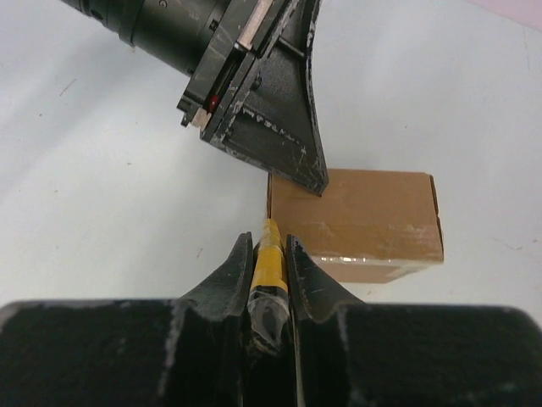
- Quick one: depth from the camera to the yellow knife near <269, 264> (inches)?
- I'd estimate 4.4 in.
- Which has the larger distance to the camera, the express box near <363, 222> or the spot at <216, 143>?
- the express box near <363, 222>
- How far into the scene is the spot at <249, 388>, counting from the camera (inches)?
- I'd estimate 3.3 in.
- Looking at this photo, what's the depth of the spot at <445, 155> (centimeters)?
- 35.9 cm.
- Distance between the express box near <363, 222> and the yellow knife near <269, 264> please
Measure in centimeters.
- Roughly 11.5 cm.
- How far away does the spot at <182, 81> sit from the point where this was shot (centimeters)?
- The spot at <182, 81> sits about 38.1 cm away.
